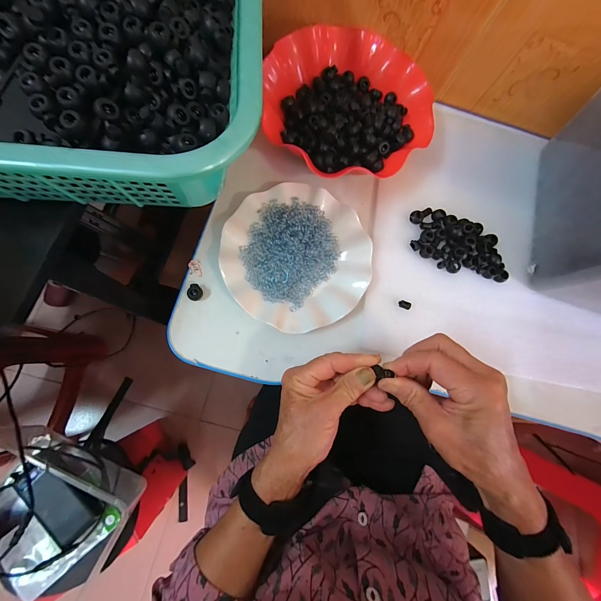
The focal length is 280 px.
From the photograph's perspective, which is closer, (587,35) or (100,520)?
(587,35)

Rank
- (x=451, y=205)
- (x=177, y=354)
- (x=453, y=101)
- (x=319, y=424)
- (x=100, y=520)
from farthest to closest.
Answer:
(x=100, y=520)
(x=453, y=101)
(x=451, y=205)
(x=177, y=354)
(x=319, y=424)

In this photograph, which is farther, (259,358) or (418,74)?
(418,74)

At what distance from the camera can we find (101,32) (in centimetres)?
21.8

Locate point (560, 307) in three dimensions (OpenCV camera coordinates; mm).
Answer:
(357, 9, 396)

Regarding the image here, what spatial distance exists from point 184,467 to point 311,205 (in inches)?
34.80

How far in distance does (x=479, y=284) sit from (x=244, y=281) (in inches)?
12.17

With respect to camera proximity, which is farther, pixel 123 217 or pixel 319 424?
pixel 123 217

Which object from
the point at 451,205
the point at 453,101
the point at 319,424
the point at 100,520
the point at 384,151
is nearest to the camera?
the point at 319,424

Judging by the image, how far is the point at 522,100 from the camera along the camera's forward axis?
43.1 cm

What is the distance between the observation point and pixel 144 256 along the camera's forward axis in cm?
46.3

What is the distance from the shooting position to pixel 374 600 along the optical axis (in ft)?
0.854

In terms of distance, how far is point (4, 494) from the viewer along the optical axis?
569 millimetres

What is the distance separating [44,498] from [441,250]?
78.9 centimetres

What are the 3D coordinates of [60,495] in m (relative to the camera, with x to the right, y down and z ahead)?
(-0.434, 0.351, 0.511)

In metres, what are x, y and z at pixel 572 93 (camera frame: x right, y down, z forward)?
(0.388, -0.296, 0.409)

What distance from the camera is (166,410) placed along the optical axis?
2.967 feet

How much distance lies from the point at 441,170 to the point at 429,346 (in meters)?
0.300

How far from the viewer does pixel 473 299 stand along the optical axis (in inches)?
14.98

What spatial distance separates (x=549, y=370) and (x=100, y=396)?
112.8cm

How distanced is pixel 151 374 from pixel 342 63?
959 millimetres

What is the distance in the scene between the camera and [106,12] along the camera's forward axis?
0.718ft

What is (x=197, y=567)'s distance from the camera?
26.6 cm
